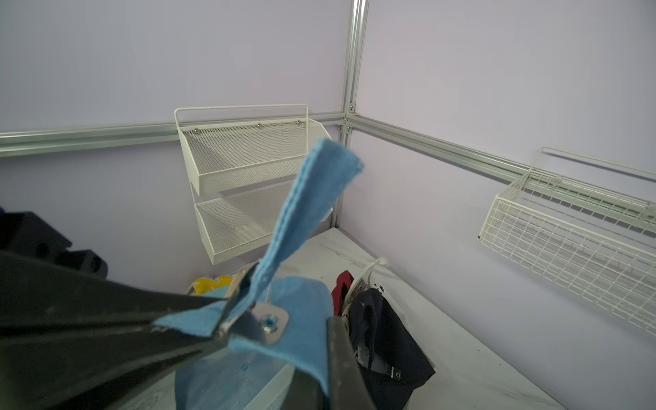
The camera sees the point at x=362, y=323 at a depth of 36.9 cm.
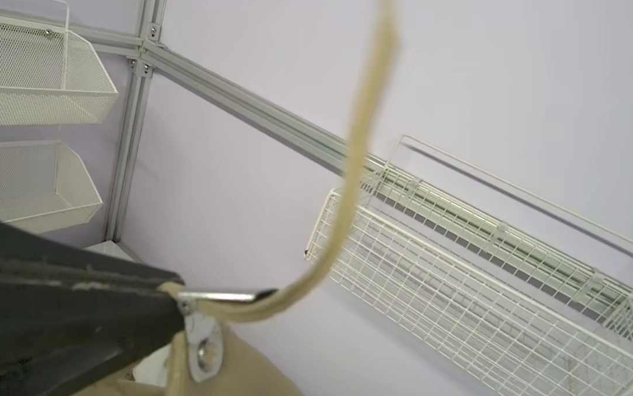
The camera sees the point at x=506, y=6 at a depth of 47.4 cm.
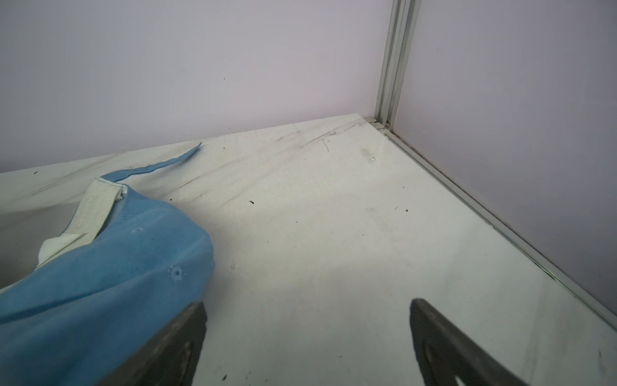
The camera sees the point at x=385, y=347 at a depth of 15.0 cm.
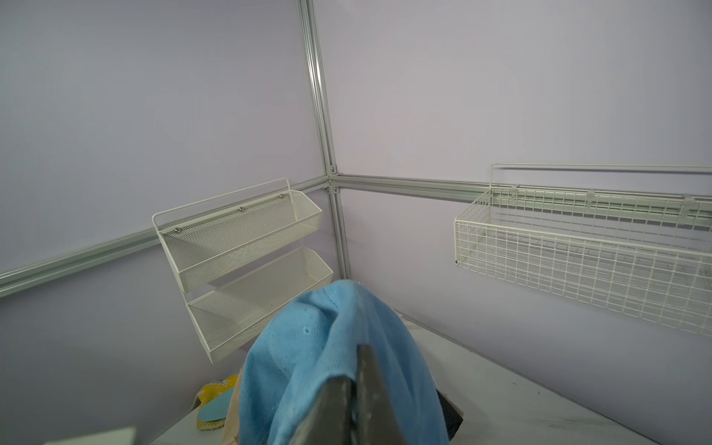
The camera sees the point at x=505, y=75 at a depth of 41.5 cm.
